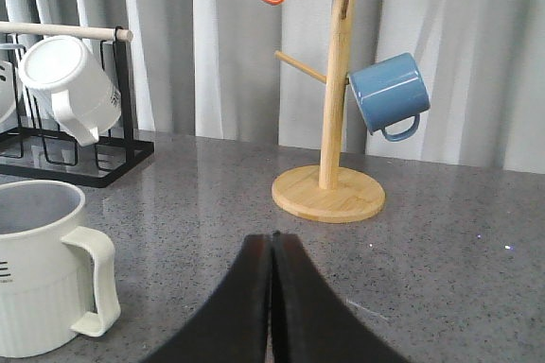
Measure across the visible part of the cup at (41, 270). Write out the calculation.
True size: about 12.2 cm
Opposite edges: (33, 181), (49, 351)
Apparent size = sqrt((49 - 33)^2 + (351 - 181)^2) = 171 px
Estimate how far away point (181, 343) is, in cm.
7.2
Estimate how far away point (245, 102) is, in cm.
73.9
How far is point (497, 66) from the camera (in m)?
0.622
